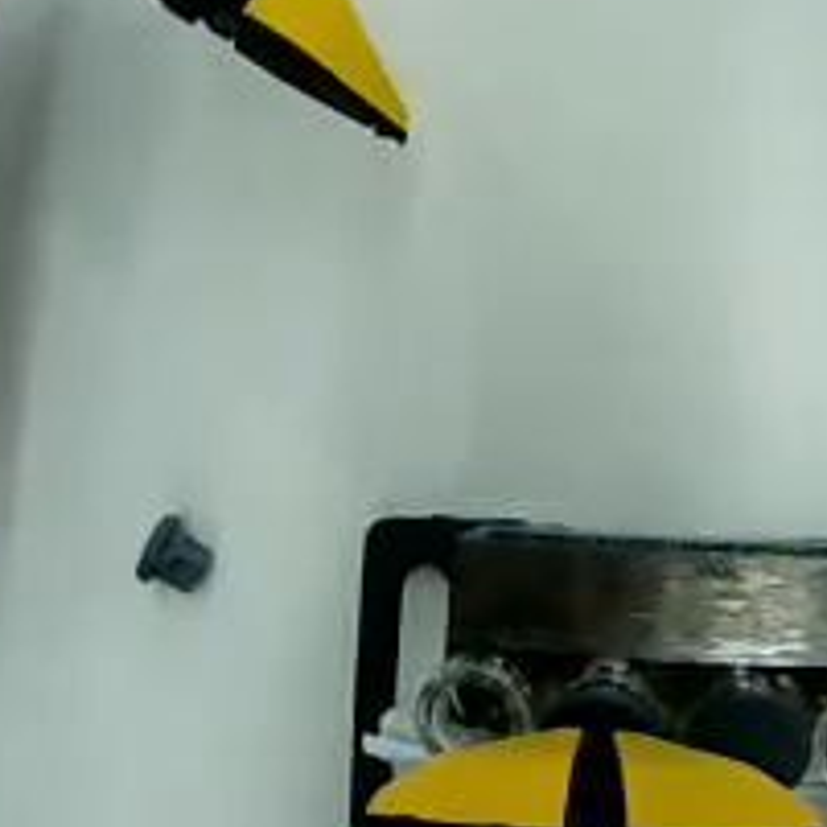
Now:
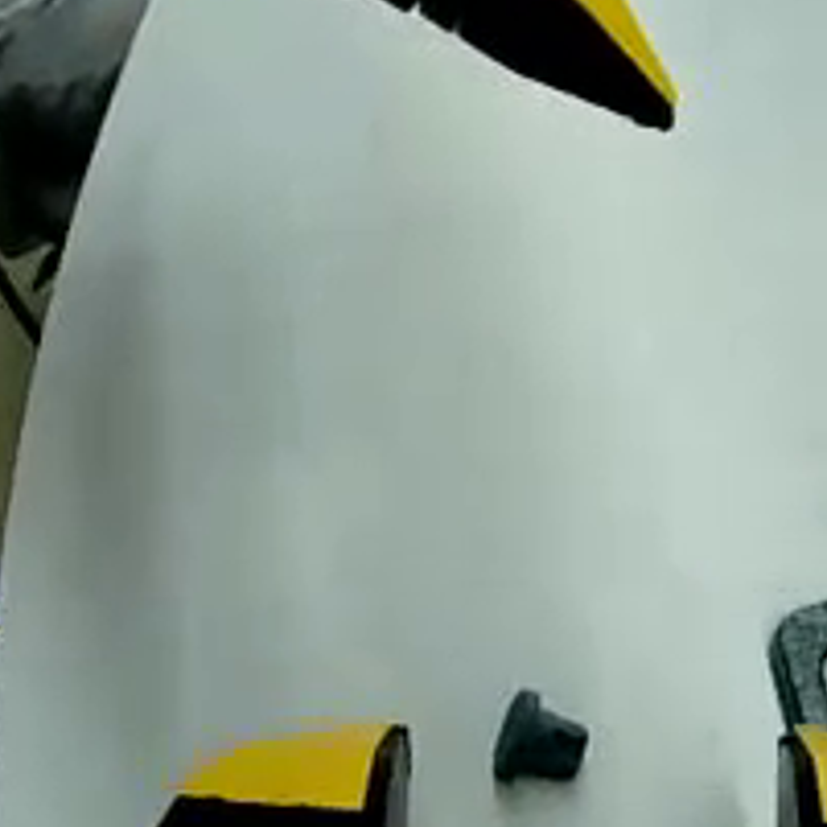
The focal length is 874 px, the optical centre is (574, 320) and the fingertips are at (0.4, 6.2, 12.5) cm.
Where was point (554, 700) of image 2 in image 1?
[195, 526]
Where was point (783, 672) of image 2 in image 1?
[367, 566]
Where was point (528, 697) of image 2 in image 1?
[171, 522]
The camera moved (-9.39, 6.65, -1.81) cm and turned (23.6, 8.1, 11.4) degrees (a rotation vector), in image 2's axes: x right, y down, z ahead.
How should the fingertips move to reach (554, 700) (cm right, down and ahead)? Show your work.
In image 1: (195, 526)
Lens distortion: too large to triangulate
Estimated depth ≈ 16.4 cm
Right of the camera ≈ -0.4 cm
Down from the camera ≈ 7.6 cm
Offset = (right, down, depth) − fingertips = (-0.4, 7.6, 16.4) − (0.4, 6.2, 12.5) = (-0.8, 1.4, 3.9) cm
Between the fingers? no
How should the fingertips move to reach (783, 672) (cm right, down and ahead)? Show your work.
In image 1: (367, 566)
Lens distortion: significant, but it mostly cancels in the depth
With the camera's turn undone = (367, 566) rotated by (-23.6, -8.1, -11.4) degrees = (270, 1129)
Shift in x = 270 − 783 = -513 px
Pixels from centre = 270 − 574 = -304 px
Depth = (focal length × move right − pixels from centre × move ahead) ÷ shift = (874 × (-9.39) − (-304) × (-1.81)) ÷ (-513) = (-8206.86 − 550.24) ÷ (-513) = -8757.1 ÷ (-513) = 17.1 cm
Right of the camera ≈ 4.4 cm
Down from the camera ≈ 7.5 cm
Offset = (right, down, depth) − fingertips = (4.4, 7.5, 17.1) − (0.4, 6.2, 12.5) = (4.0, 1.3, 4.6) cm
Between the fingers? no
